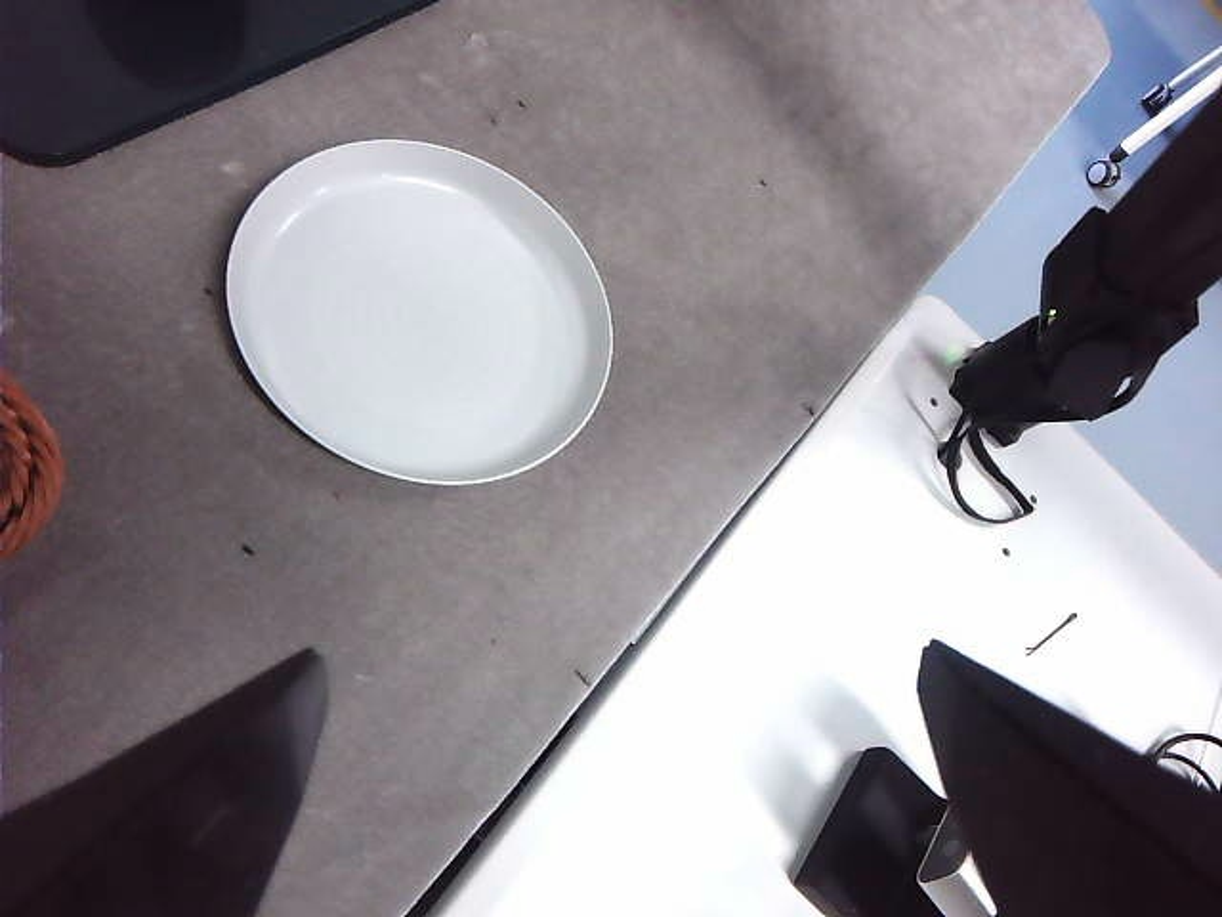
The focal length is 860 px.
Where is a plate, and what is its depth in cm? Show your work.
Position in the image: (422, 314)
Edges: (232, 249), (607, 374)
Span in the image = √((607 − 232)² + (374 − 249)²) = 395 px
Actual span ≈ 18.7 cm
Depth = focal length × actual span ÷ span in the image = 860 × 18.7 ÷ 395 = 40.7 cm
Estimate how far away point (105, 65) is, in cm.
40.9
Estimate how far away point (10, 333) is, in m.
0.360
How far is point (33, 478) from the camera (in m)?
0.292
